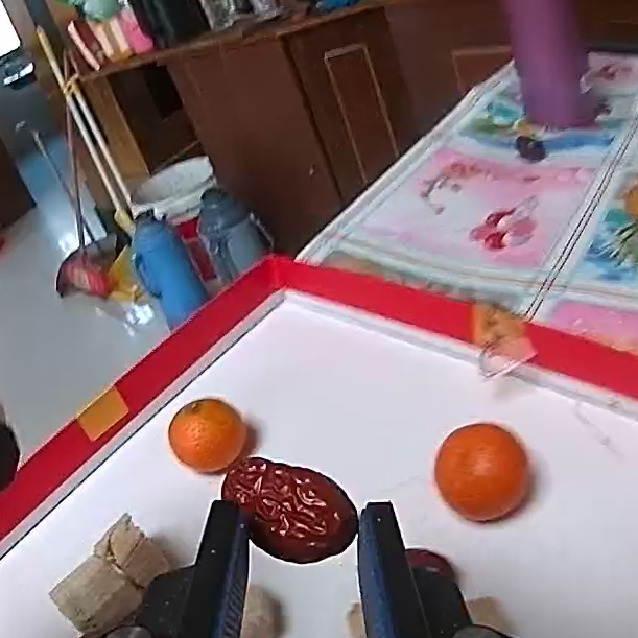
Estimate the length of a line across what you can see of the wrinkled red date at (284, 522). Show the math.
Real size ≈ 1.9 cm
Edges: (276, 557), (299, 467)
Size in the image = sqrt((299 - 276)^2 + (557 - 467)^2) = 93 px
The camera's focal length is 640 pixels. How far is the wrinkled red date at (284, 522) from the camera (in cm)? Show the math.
Distance from the camera = focal length * real size / size in the image = 640 * 1.9 / 93 = 13.1 cm
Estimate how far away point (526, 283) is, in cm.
32.4
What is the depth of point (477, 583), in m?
0.199
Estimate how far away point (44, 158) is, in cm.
364.6
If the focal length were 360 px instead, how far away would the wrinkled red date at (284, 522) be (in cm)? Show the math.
Distance from the camera = focal length * real size / size in the image = 360 * 1.9 / 93 = 7.4 cm
